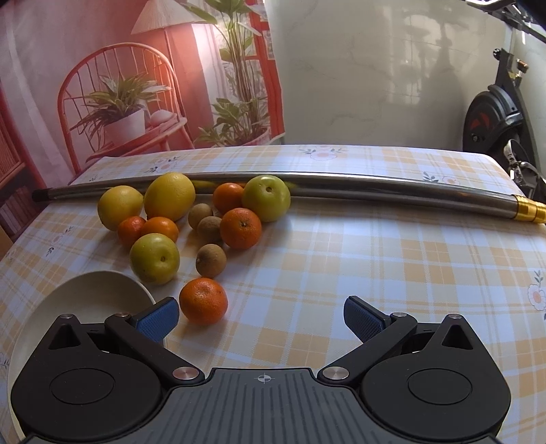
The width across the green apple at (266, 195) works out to 1.8 inches.
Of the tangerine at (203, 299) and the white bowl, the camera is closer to the tangerine.
